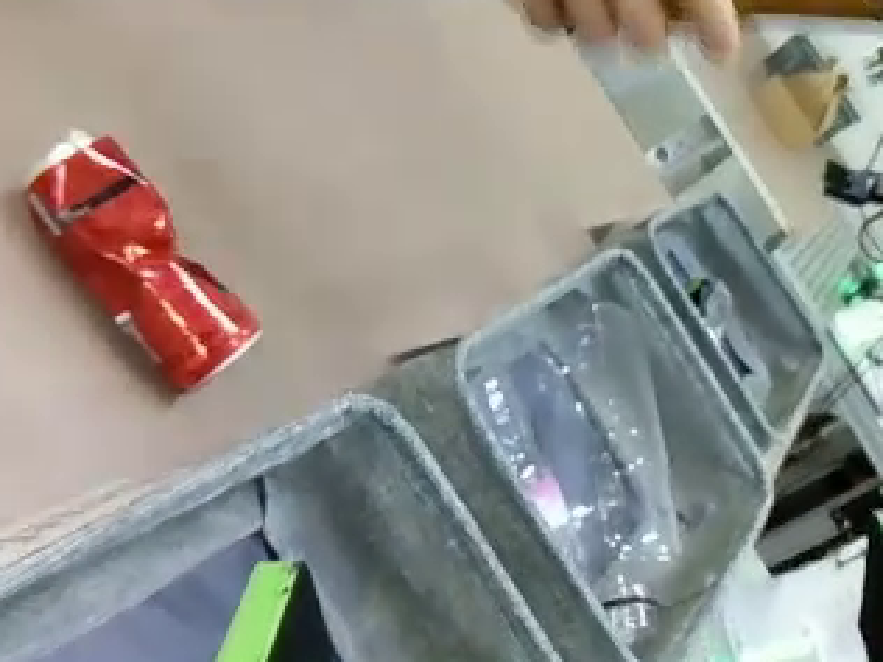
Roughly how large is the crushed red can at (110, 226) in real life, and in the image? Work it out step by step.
True span ~ 13.0 cm
Edges: (52, 150), (219, 368)
Apparent span = sqrt((219 - 52)**2 + (368 - 150)**2) = 275 px
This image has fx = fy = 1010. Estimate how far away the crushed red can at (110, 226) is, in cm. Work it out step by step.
Depth = focal length * true span / apparent span = 1010 * 13.0 / 275 = 47.7 cm
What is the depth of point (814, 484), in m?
2.274
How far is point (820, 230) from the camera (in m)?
2.377
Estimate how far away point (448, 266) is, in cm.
72.6
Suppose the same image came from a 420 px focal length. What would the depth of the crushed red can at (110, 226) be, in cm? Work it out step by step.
Depth = focal length * true span / apparent span = 420 * 13.0 / 275 = 19.9 cm
